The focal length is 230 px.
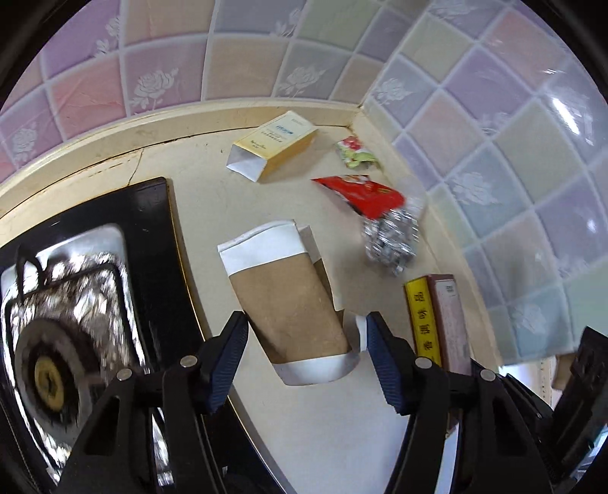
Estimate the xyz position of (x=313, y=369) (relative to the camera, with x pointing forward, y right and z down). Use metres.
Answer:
(0.108, 0.005, 0.056)

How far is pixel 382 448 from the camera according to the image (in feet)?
0.601

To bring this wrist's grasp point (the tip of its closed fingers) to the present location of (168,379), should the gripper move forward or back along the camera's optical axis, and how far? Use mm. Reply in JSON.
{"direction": "back", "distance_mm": 68}

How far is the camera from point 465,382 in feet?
0.204

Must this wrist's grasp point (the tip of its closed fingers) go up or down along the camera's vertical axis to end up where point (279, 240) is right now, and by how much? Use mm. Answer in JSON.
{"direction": "up", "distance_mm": 43}

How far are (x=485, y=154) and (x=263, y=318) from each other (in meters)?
0.294

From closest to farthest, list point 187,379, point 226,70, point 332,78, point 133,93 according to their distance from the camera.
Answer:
1. point 187,379
2. point 133,93
3. point 226,70
4. point 332,78

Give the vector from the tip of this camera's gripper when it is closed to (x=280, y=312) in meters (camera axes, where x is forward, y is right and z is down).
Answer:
(-0.018, -0.011, -0.007)

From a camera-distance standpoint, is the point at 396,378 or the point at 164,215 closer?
the point at 396,378

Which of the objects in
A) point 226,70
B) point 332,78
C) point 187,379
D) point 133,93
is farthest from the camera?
point 332,78

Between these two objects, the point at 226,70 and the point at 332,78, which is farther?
the point at 332,78

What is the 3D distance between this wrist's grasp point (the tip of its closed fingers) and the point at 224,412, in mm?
122

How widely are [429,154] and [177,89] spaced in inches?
12.87

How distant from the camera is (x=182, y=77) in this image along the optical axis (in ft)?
0.556

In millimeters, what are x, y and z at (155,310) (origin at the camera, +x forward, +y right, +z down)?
(173, -129, 47)

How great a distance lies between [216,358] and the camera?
78 mm

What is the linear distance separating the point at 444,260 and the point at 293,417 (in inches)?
10.95

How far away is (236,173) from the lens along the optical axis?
258 millimetres

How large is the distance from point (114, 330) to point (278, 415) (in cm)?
16.3

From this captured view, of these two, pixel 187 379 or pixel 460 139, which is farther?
pixel 460 139

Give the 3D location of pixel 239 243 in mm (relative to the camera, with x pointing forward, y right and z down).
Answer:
(123, -34, -7)

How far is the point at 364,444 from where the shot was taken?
18.2cm

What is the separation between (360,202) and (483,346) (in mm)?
284

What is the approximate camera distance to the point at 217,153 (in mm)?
259

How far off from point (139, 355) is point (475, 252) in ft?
1.286

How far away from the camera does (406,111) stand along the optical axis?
0.873 feet

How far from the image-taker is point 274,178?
0.891 ft
